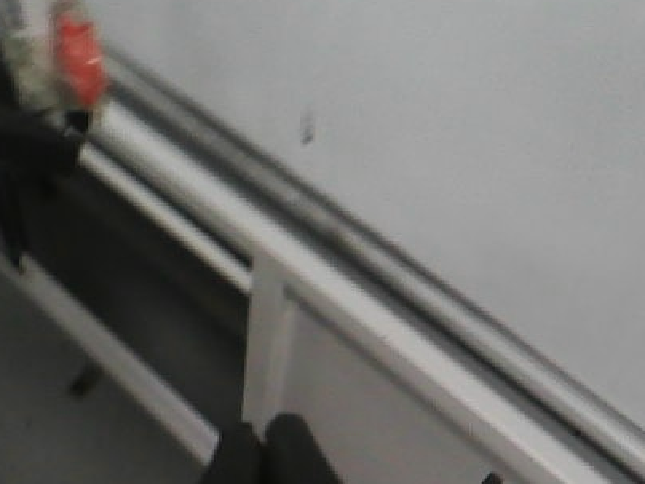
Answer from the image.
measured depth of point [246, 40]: 0.288 metres
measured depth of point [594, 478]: 0.303 metres
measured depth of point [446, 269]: 0.285 metres
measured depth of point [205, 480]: 0.091 metres
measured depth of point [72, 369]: 1.174 metres
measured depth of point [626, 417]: 0.267 metres
